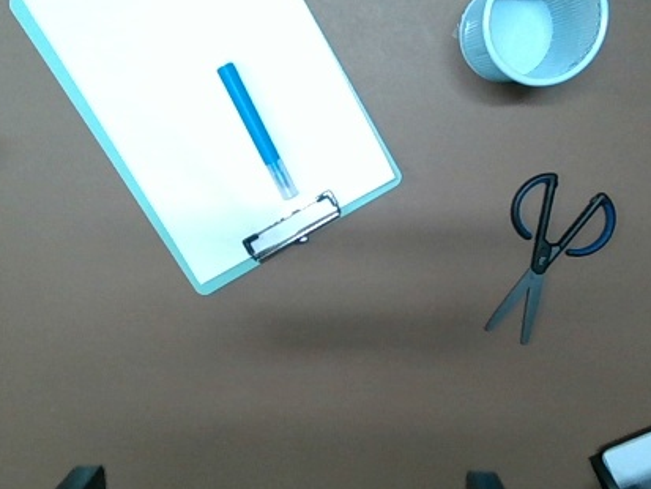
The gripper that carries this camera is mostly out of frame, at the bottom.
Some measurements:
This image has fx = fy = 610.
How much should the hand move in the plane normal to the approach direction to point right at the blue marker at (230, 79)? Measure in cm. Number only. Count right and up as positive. [-7.2, 17.6]
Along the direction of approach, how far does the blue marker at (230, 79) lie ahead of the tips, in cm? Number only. 38.3
